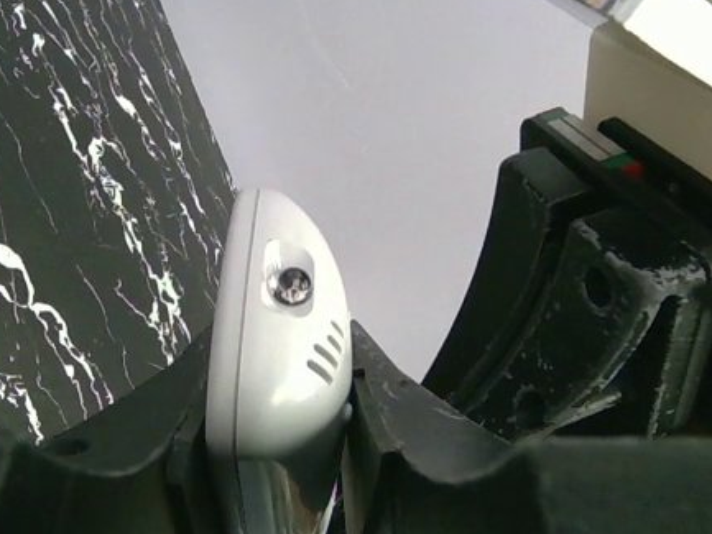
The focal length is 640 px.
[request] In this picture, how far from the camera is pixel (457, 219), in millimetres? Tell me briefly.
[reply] 762 millimeters or so.
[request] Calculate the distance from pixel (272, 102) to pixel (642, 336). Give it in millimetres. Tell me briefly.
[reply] My estimate is 660 millimeters.
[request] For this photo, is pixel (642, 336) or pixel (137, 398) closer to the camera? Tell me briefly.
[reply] Should be pixel (137, 398).
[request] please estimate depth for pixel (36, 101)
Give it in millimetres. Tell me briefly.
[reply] Approximately 378 millimeters.
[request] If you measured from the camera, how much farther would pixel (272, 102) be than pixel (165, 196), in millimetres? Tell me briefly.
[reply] About 211 millimeters.
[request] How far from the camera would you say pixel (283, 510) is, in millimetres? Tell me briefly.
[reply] It's roughly 88 millimeters from the lens.
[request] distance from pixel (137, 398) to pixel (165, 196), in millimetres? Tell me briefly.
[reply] ~450 millimeters
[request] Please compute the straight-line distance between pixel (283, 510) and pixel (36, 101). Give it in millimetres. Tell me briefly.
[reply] approx 371 millimeters
